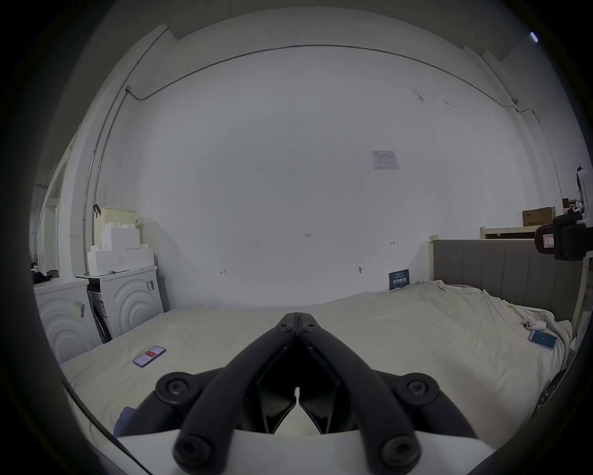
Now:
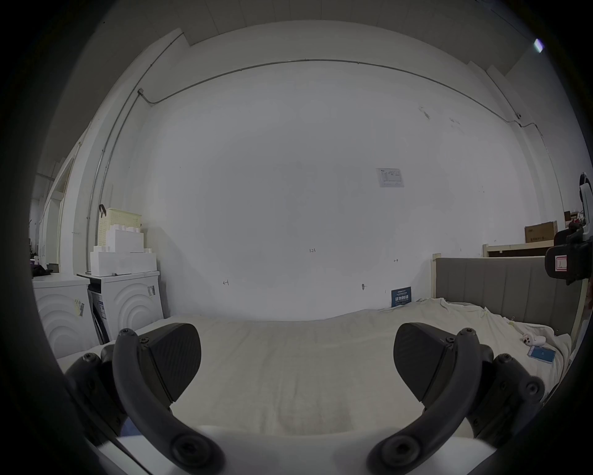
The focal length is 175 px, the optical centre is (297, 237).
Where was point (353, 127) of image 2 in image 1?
[345, 110]
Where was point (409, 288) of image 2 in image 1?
[406, 271]
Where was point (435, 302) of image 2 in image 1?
[433, 285]
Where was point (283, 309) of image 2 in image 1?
[281, 295]
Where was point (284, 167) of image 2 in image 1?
[276, 153]
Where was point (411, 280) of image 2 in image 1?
[409, 262]
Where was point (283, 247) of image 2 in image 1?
[278, 233]
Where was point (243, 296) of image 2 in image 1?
[241, 284]
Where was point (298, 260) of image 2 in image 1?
[294, 246]
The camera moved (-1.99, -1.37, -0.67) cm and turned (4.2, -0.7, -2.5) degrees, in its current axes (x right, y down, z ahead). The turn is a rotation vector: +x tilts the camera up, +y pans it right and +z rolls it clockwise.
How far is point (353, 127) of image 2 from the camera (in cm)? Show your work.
Match in image 1: (345, 110)
Lens distortion: too large to triangulate
Depth ≈ 125.9 cm
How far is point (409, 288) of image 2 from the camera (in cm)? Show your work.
Match in image 1: (406, 271)
Lens distortion: too large to triangulate
Depth ≈ 112.2 cm
